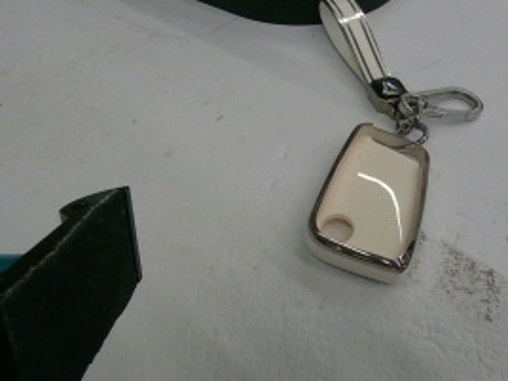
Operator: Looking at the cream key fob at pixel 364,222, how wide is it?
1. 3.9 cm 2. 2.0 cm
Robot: 1. 3.9 cm
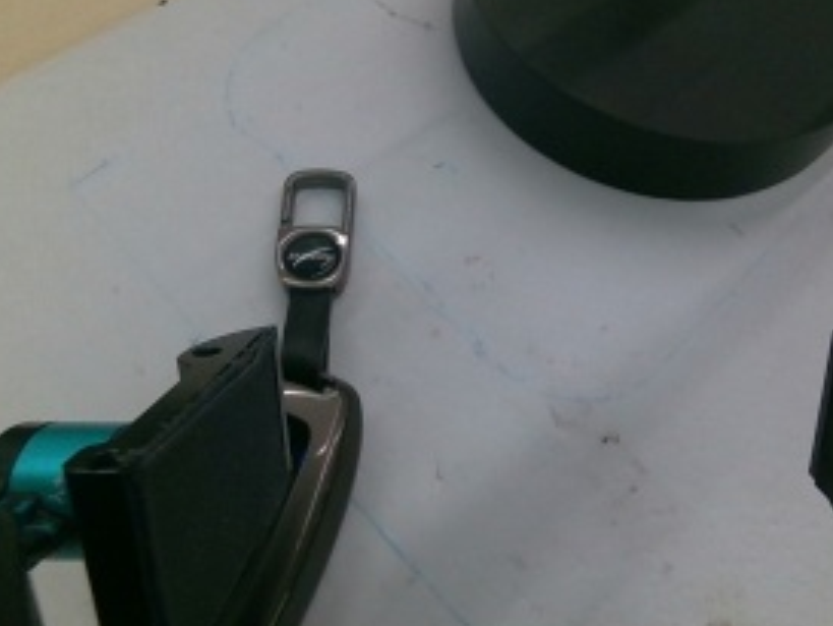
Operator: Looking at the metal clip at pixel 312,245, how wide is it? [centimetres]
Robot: 1.9 cm
